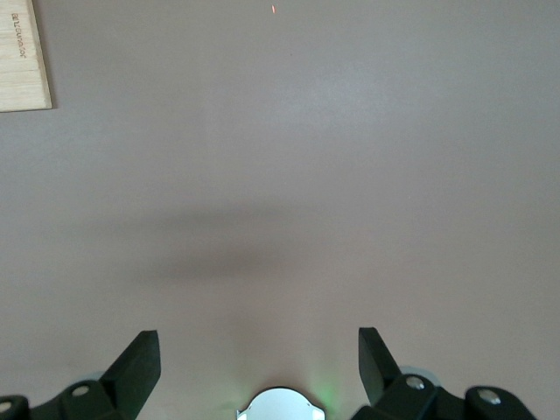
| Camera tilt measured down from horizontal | 79 deg |
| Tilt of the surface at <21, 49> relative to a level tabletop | 1 deg |
